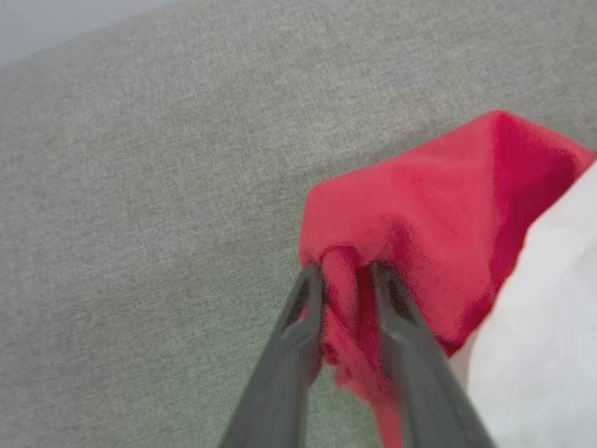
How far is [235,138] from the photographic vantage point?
0.576 ft

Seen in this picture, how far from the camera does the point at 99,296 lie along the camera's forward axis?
173 mm

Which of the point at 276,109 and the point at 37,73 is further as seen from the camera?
the point at 37,73

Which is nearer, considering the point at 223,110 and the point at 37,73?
the point at 223,110

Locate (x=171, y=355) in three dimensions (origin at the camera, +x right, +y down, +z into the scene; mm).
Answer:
(-52, 55, 157)

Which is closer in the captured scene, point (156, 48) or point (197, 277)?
point (197, 277)

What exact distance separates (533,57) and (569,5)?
0.040 meters

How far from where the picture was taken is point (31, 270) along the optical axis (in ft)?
0.612

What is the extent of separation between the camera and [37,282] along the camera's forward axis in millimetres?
184

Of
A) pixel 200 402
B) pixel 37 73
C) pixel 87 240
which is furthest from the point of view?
pixel 37 73

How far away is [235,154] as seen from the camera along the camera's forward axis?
173 millimetres

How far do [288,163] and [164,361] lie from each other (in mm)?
99

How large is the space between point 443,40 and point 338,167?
3.31 inches

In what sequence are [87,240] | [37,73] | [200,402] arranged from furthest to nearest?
1. [37,73]
2. [87,240]
3. [200,402]

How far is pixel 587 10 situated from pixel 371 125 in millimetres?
124

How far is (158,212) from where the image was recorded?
6.90 inches

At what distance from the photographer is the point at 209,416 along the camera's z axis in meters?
0.148

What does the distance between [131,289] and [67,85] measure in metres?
0.128

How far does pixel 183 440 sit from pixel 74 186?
0.427 feet

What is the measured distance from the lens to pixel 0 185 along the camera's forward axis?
20.7 cm

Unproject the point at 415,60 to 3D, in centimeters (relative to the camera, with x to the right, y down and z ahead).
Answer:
(5.6, -7.9, 16.5)

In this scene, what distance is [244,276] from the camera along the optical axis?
157 mm

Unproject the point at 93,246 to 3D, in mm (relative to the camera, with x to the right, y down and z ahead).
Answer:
(-94, 10, 180)
